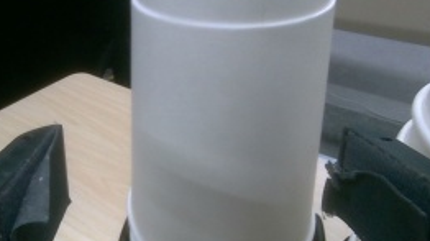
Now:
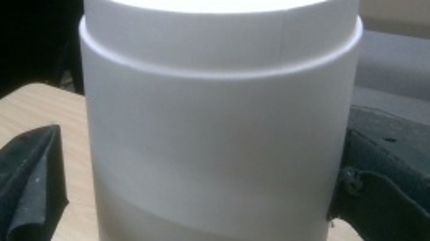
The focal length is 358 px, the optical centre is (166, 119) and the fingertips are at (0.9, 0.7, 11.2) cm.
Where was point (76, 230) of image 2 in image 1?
[108, 202]
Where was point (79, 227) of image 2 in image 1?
[111, 199]
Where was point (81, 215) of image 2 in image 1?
[113, 190]
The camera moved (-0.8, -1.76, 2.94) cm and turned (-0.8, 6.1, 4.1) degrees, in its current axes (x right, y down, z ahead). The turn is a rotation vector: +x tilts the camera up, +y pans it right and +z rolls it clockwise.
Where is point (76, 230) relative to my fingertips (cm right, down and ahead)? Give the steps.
Match in image 1: (108, 202)
Lens distortion: small
Corrected for the turn = (108, 202) rotated by (0.8, -6.1, -4.1) degrees = (74, 204)
Parallax in y = 204 - 230 = -26 px
Pixels from centre = 204 - 119 = 85 px
Depth = (focal length * move down - pixels from centre * move ahead) / parallax = (358 * (-1.76) - 85 * 2.94) / (-26) = (-630.08 - 249.9) / (-26) = -879.98 / (-26) = 33.8 cm
Right of the camera = (x - centre x) * depth / focal length = (76 - 166) * 33.8 / 358 = -8.5 cm
Down from the camera = (y - centre y) * depth / focal length = (230 - 119) * 33.8 / 358 = 10.5 cm
Offset = (right, down, depth) - fingertips = (-8.5, 10.5, 33.8) - (0.9, 0.7, 11.2) = (-9.4, 9.8, 22.6) cm
Would the fingertips close on that exact spot? no
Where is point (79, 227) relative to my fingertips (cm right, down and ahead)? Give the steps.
Match in image 1: (111, 199)
Lens distortion: small
Corrected for the turn = (111, 199) rotated by (0.8, -6.1, -4.1) degrees = (77, 201)
Parallax in y = 201 - 227 = -26 px
Pixels from centre = 201 - 119 = 82 px
Depth = (focal length * move down - pixels from centre * move ahead) / parallax = (358 * (-1.76) - 82 * 2.94) / (-26) = (-630.08 - 241.08) / (-26) = -871.16 / (-26) = 33.5 cm
Right of the camera = (x - centre x) * depth / focal length = (79 - 166) * 33.5 / 358 = -8.1 cm
Down from the camera = (y - centre y) * depth / focal length = (227 - 119) * 33.5 / 358 = 10.1 cm
Offset = (right, down, depth) - fingertips = (-8.1, 10.1, 33.5) - (0.9, 0.7, 11.2) = (-9.0, 9.4, 22.3) cm
Would the fingertips close on that exact spot? no
